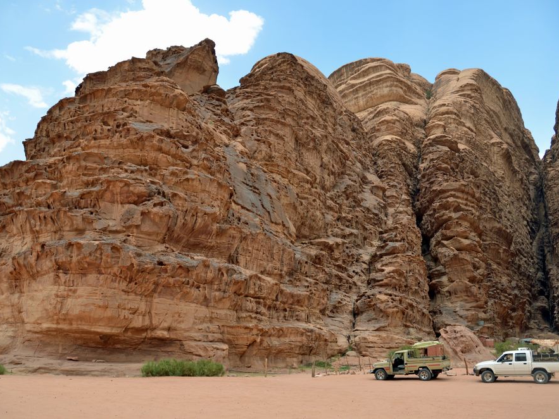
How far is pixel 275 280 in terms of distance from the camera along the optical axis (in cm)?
3069

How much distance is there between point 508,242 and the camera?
60.1 m

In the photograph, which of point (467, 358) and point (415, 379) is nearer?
point (415, 379)

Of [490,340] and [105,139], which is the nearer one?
[105,139]

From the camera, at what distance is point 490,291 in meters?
51.8

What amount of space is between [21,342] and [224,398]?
12.1 metres

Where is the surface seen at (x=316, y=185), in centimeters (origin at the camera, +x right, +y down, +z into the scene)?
(355, -226, 4591)

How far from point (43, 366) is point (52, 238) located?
5885 mm

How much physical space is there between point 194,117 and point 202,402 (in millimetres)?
20420

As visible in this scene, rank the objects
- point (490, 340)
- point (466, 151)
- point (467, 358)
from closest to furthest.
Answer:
point (467, 358) < point (490, 340) < point (466, 151)

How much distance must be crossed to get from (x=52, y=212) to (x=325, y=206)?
2816 centimetres

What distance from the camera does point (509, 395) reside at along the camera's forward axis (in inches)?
587

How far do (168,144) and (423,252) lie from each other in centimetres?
3800

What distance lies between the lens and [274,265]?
31035mm

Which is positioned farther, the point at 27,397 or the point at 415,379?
the point at 415,379

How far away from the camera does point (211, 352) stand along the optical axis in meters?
22.6

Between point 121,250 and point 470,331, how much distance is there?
75.8 ft

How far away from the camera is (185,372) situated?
19.6 metres

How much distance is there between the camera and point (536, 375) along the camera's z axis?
1895 centimetres

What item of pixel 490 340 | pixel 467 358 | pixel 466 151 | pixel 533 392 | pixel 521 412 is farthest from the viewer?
pixel 466 151

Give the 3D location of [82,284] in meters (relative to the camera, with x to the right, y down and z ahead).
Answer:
(-8.22, 3.13, 20.25)

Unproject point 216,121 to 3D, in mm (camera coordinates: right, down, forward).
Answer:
(-4725, -6613, 36475)

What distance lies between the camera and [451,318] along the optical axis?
47089 millimetres
